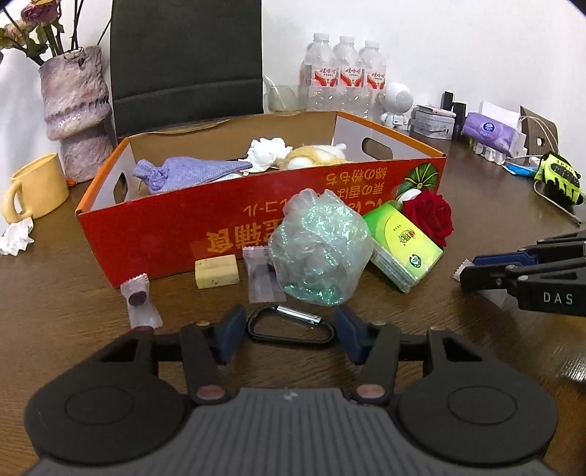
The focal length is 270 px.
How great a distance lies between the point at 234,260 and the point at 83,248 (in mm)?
179

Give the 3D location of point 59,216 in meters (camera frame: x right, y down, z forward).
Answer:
(-0.328, -0.042, 0.284)

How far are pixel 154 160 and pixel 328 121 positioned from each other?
0.27 metres

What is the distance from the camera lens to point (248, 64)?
364 millimetres

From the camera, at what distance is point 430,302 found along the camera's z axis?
181 millimetres

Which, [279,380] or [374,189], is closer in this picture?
[279,380]

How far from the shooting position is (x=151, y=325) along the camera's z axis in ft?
0.52

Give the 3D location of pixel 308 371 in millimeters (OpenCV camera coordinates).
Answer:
(10, 71, 143)

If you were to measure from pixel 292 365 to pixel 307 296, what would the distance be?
1.83 inches

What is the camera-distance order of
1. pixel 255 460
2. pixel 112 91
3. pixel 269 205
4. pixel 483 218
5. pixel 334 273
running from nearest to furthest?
1. pixel 255 460
2. pixel 334 273
3. pixel 269 205
4. pixel 483 218
5. pixel 112 91

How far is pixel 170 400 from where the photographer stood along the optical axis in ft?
0.17

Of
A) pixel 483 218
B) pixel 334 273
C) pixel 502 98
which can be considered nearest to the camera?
pixel 334 273

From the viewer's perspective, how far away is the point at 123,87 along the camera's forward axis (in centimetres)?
32.0

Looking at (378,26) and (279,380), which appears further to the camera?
(378,26)

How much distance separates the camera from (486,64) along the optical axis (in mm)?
586

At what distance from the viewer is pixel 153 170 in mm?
278

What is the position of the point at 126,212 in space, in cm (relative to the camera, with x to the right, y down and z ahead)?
(-10.5, -2.1, 15.1)

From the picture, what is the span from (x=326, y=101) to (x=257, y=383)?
53.9 centimetres

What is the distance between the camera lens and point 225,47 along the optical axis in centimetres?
33.9

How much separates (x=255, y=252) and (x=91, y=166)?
390mm

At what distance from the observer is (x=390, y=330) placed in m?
0.10

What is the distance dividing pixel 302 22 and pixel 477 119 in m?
0.47

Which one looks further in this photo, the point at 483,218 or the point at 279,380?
the point at 483,218
